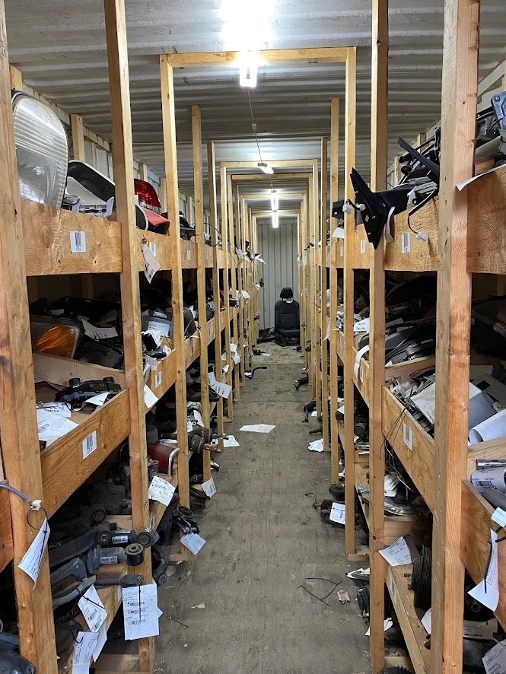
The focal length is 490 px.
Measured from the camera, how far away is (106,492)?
2186 millimetres

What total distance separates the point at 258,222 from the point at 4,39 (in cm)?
1311

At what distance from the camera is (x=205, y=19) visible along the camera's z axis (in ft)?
7.51

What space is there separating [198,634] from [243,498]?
1398 mm

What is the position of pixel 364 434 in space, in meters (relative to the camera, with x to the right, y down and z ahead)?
(0.72, 0.63, 3.13)

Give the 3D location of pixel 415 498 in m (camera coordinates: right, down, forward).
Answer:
(0.72, 0.72, 2.17)

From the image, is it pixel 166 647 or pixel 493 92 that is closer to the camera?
pixel 166 647

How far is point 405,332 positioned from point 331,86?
1873 mm

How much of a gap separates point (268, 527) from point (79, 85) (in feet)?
9.89

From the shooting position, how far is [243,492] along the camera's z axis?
3.81m

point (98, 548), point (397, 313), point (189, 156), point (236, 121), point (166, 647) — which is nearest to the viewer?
point (98, 548)

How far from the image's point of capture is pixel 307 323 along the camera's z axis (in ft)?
27.2

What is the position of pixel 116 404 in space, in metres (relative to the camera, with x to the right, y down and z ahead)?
(-0.48, 0.24, 1.73)

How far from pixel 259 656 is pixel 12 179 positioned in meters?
2.21

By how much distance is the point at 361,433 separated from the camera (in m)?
3.13

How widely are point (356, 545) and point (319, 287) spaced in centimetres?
258

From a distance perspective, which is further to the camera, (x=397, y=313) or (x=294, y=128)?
(x=294, y=128)

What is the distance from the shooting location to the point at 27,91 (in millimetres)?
2776

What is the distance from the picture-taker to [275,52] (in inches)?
101

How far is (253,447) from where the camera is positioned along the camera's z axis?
4756 millimetres

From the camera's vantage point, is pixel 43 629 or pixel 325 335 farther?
pixel 325 335

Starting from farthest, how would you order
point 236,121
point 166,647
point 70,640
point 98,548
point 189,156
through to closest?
point 189,156 > point 236,121 > point 166,647 > point 98,548 > point 70,640

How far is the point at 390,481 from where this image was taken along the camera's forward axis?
2.30 metres
